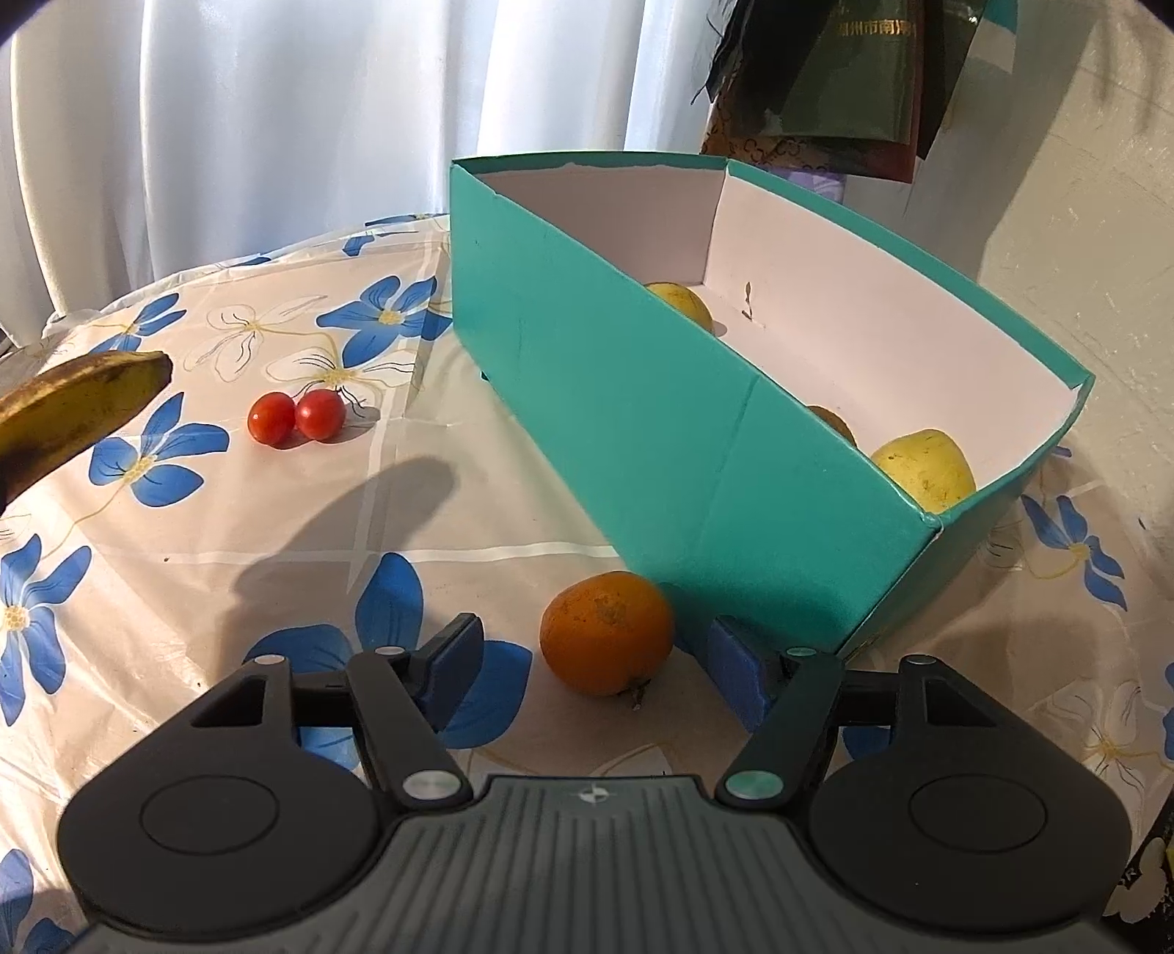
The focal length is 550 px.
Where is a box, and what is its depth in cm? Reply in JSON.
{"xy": [661, 441], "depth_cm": 16.5}
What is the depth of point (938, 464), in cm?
19.2
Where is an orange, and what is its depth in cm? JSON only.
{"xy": [606, 632], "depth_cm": 15.5}
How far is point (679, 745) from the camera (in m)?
0.166
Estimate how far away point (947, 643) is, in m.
0.198
